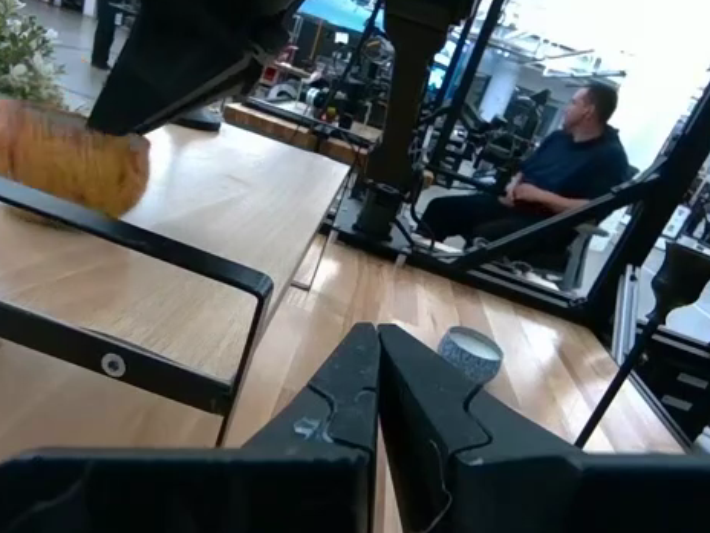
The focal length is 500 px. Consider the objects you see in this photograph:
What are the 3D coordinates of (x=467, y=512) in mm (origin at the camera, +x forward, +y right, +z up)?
(55, 12, -27)

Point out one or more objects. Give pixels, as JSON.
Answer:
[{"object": "table", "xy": [510, 345]}]

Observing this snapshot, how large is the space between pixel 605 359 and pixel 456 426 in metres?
0.728

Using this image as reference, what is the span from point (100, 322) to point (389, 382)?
4.73 inches

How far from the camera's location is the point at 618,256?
78.0 cm

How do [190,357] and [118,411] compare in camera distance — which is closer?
[190,357]

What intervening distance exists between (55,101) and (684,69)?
3.975 m

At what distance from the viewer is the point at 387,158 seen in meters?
0.710

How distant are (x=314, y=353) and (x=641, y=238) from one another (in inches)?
22.60

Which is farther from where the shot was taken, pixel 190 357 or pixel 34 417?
pixel 34 417

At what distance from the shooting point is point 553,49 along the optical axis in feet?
11.172

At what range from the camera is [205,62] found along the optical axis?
20.8 cm

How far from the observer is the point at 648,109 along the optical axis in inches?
136.05

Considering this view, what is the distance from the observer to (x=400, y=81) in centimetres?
60.0

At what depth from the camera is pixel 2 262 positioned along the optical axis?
0.177m

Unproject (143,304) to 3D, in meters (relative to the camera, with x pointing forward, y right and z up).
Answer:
(0.181, -0.079, -0.014)

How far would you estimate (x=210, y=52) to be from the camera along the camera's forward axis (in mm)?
208

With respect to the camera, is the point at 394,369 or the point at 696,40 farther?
the point at 696,40
